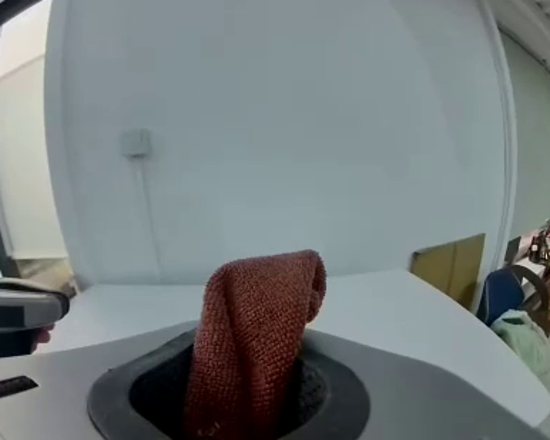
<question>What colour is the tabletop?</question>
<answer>The tabletop is white.</answer>
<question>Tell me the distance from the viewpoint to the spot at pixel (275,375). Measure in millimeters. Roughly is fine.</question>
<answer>70 mm</answer>
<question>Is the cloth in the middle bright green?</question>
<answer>No, it's reddish-brown.</answer>
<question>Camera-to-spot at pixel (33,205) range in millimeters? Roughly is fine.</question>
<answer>753 mm</answer>
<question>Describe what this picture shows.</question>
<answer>A reddish-brown textured cloth stands upright at a dark gripper in front of a white table and a plain pale wall, with a few items off to the right side.</answer>
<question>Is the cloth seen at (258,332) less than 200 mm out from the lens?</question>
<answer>Yes</answer>
